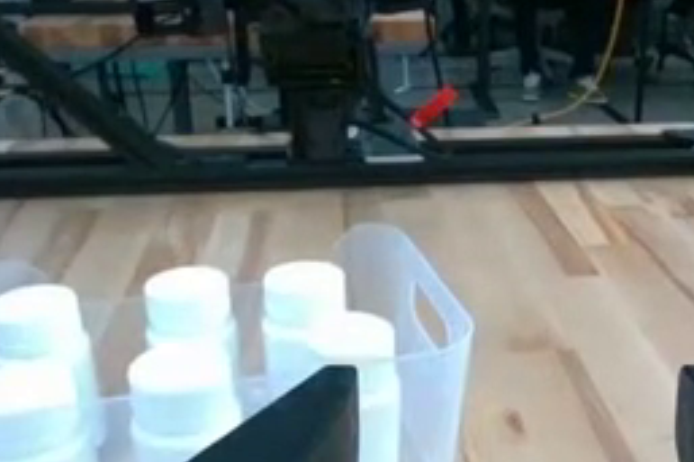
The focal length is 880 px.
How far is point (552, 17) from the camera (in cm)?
444.4
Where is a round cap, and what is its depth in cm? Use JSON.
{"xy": [31, 312], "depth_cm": 29.2}
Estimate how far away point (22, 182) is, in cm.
72.4
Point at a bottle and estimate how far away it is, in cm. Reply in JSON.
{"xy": [36, 460], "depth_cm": 28.2}
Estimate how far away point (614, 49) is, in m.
4.644
